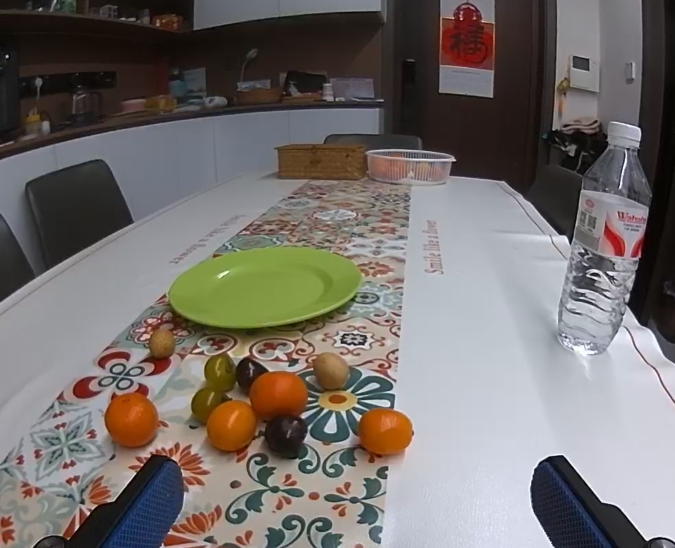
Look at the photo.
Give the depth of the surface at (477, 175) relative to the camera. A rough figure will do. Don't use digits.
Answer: two hundred forty-nine centimetres
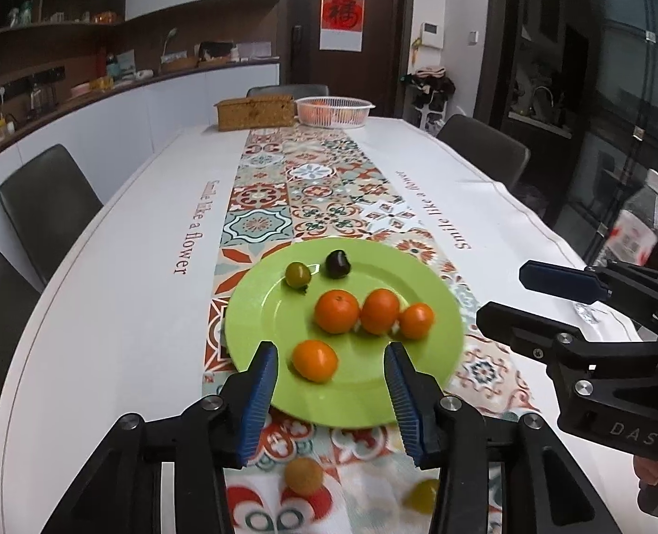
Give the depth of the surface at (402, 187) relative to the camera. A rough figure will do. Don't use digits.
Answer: fifty-one centimetres
